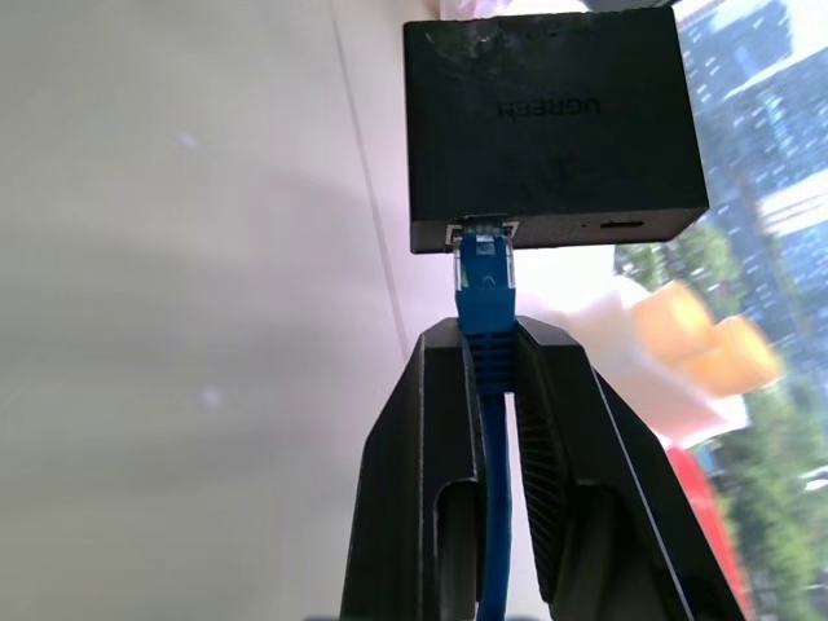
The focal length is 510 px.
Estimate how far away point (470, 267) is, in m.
0.094
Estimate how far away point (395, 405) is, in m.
0.073
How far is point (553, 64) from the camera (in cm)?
9.8
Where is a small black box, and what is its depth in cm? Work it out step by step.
Location: (550, 122)
Edges: (407, 138), (693, 122)
Size in the image = √((693 − 407)² + (138 − 122)²) = 286 px
True size ≈ 5.3 cm
Distance = focal length × true size / size in the image = 510 × 5.3 / 286 = 9.5 cm
